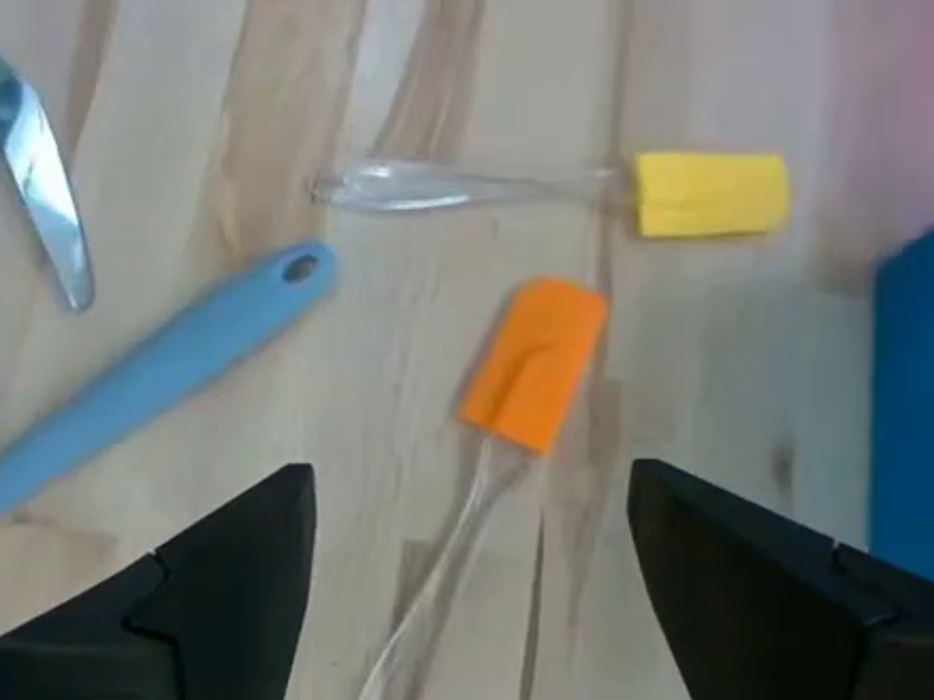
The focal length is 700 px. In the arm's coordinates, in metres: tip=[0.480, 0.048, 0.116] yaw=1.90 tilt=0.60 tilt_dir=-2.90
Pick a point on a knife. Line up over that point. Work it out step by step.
Knife: pixel (9, 99)
Going straight down, the gripper lands at: (432, 524)
Offset right in the picture ≈ -0.145 m
Offset up in the picture ≈ 0.139 m
Picture right, in the arm's axes = (cos(yaw), sin(yaw)) = (cos(1.90), sin(1.90)) = (-0.323, 0.946)
Picture up, in the arm's axes = (-sin(yaw), cos(yaw)) = (-0.946, -0.323)
Move = offset right × picture right + offset up × picture up = -0.145 × (-0.323, 0.946) + 0.139 × (-0.946, -0.323) = (-0.085, -0.182) m
Goal = tip + move = (0.480, 0.048) + (-0.085, -0.182) = (0.395, -0.134) m
Length of the move = √((-0.085)² + (-0.182)²) = 0.201 m
Lined up before moving (within 0.02 m)? 0.201 ≥ 0.02, so no
